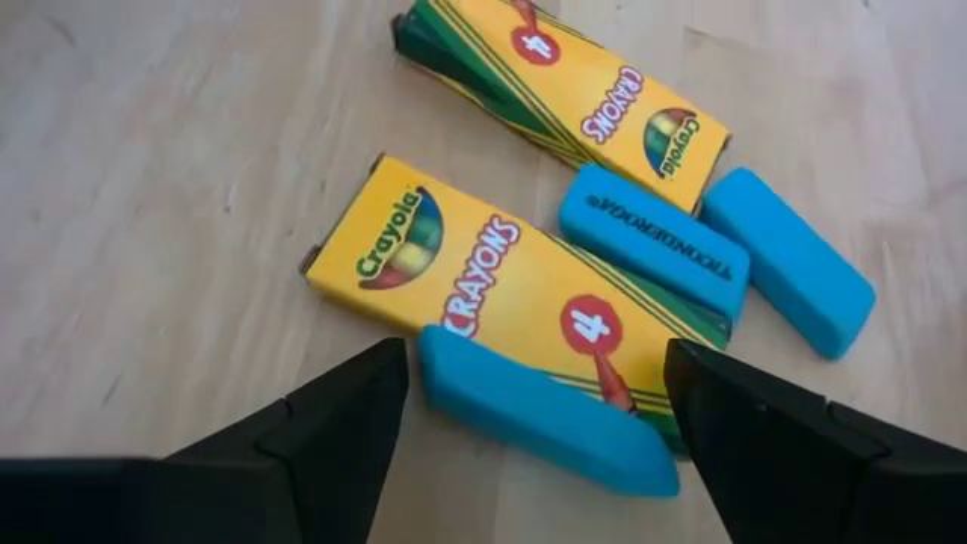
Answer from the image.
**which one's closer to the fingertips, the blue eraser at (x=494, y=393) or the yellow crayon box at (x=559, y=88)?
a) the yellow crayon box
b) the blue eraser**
b

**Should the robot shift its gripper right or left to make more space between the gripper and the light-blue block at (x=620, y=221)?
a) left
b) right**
a

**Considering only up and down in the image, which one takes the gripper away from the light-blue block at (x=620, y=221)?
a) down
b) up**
a

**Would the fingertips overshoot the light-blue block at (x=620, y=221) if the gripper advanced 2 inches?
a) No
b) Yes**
b

